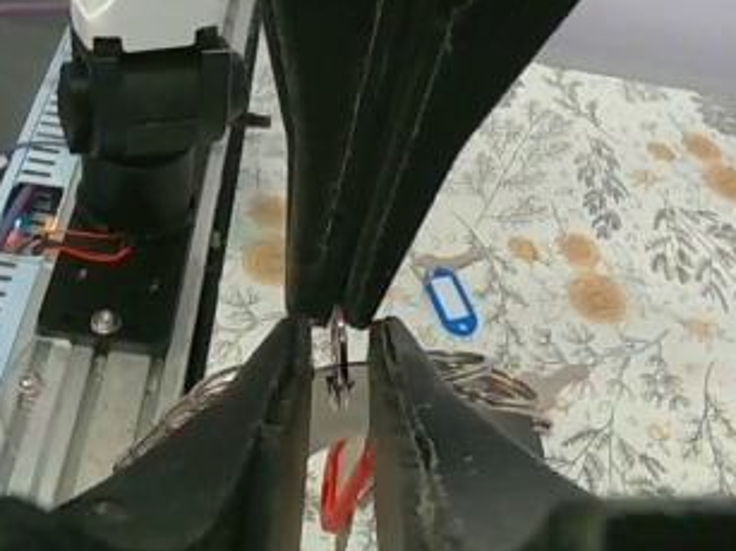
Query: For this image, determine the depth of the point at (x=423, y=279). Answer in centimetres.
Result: Approximately 57.2 centimetres.
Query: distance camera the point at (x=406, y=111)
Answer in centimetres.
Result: Approximately 11.6 centimetres.
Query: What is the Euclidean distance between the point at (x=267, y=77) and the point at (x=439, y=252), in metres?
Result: Approximately 0.193 metres.
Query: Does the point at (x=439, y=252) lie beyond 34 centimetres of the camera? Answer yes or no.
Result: Yes.
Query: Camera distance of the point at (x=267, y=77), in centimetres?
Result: Approximately 67.3 centimetres.
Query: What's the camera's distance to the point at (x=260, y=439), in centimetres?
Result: Approximately 9.5 centimetres.
